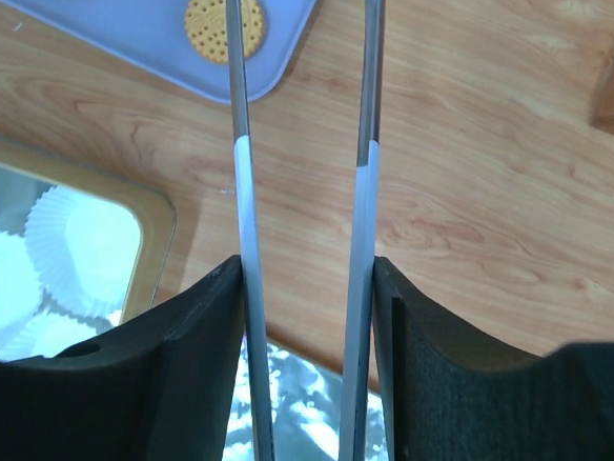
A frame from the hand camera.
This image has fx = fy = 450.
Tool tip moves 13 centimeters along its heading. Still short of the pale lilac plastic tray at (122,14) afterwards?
yes
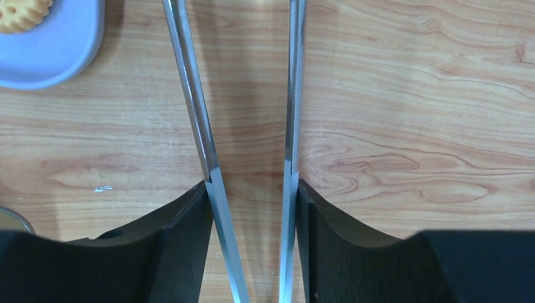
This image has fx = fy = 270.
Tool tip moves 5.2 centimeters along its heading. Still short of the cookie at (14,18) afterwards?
no
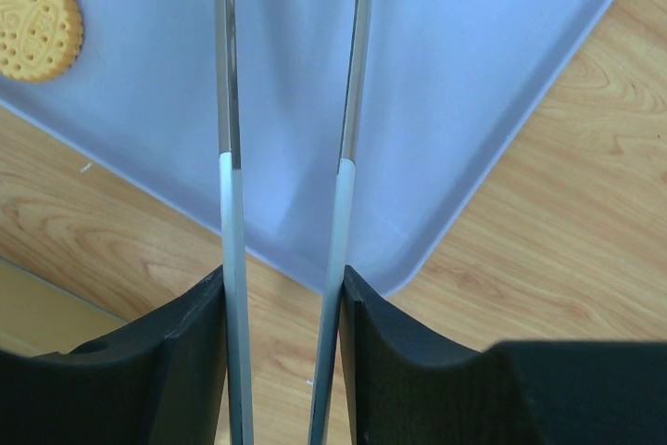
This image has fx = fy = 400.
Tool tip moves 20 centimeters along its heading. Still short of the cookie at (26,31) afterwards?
no
